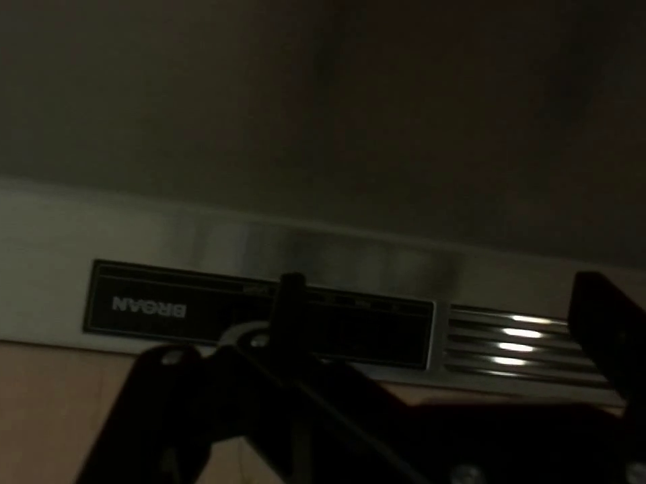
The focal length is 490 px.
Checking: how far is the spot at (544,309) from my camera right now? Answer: 22.0 centimetres
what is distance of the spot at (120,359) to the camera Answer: 20.7 centimetres
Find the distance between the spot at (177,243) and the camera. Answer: 20.9 centimetres
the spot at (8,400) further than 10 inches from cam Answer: No
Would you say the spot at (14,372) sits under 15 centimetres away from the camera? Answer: No
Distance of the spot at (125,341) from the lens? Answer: 20.7 centimetres
